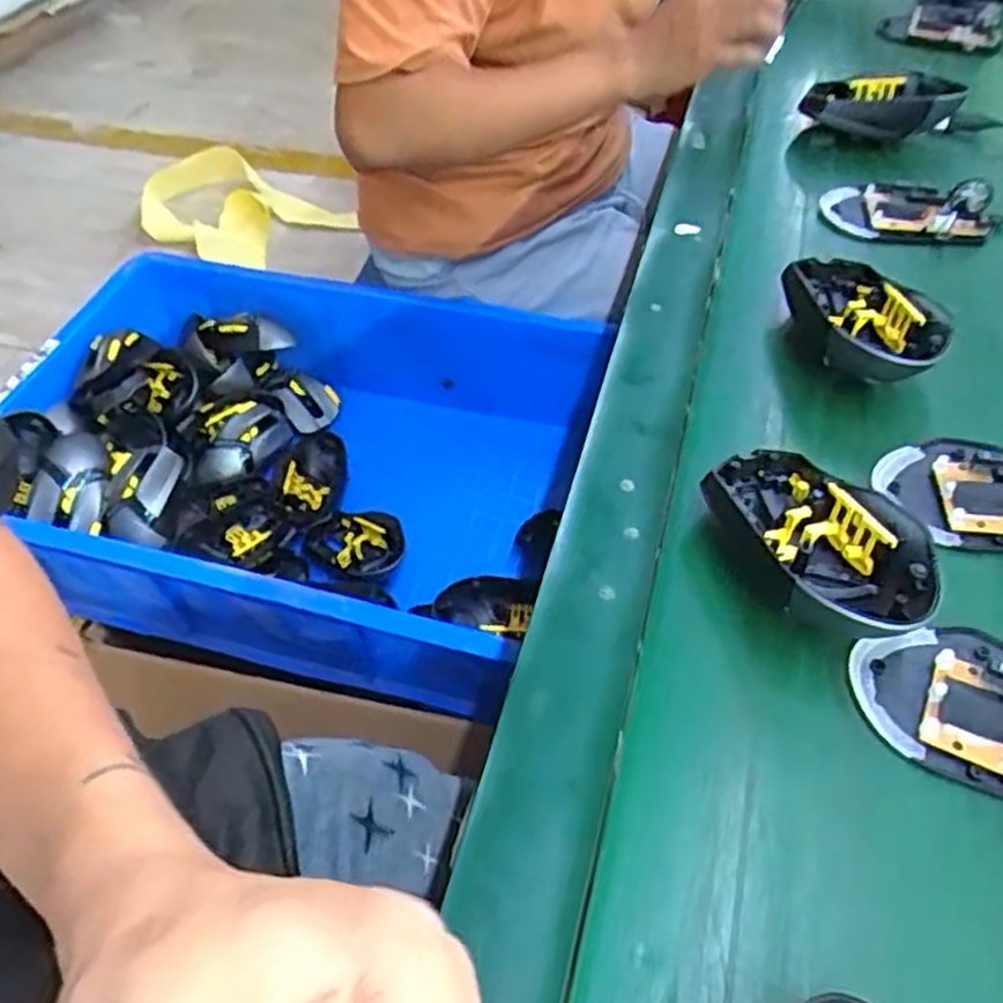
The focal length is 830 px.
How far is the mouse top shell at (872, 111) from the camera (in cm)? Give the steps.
Edges: (797, 108), (964, 99)
Real size ≈ 13.0 cm
Apparent size = √((964 - 797)² + (108 - 99)²) = 167 px
Depth = focal length · real size / apparent size = 830 · 13.0 / 167 = 64.6 cm
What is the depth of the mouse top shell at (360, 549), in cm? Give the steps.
Edges: (301, 545), (406, 545)
Real size ≈ 10.3 cm
Apparent size = 406 - 301 = 105 px
Depth = focal length · real size / apparent size = 830 · 10.3 / 105 = 81.4 cm
